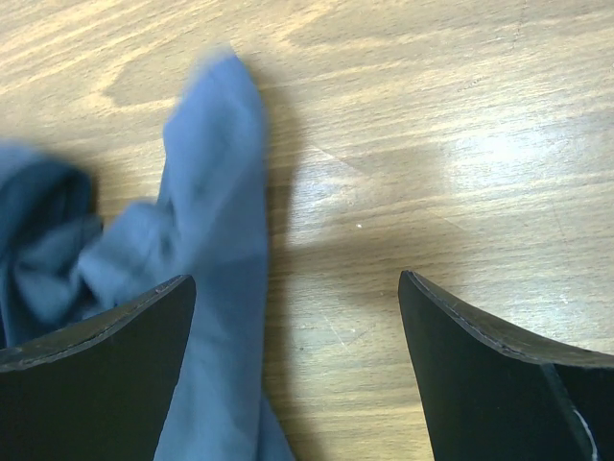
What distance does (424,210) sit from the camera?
0.172 meters

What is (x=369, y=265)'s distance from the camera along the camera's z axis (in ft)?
0.595

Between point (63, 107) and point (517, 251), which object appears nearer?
point (517, 251)

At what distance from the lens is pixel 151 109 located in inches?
7.89

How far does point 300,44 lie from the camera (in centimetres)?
17.6

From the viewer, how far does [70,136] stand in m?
0.216

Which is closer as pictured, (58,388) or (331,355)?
(58,388)

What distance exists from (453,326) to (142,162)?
18.0cm

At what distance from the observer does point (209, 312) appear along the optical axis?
0.181 meters

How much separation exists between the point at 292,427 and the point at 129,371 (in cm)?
13.4

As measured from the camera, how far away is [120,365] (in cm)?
9.1

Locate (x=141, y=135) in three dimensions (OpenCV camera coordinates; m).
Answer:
(-0.091, -0.053, 0.204)

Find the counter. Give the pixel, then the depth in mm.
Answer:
(460, 144), 164 mm

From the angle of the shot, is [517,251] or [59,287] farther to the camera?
[59,287]

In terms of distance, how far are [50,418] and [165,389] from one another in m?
0.054

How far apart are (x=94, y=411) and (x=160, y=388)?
0.036 metres

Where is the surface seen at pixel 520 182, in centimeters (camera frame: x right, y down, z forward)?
(9.0, -2.1, 16.0)

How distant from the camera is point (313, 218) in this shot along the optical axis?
186 mm
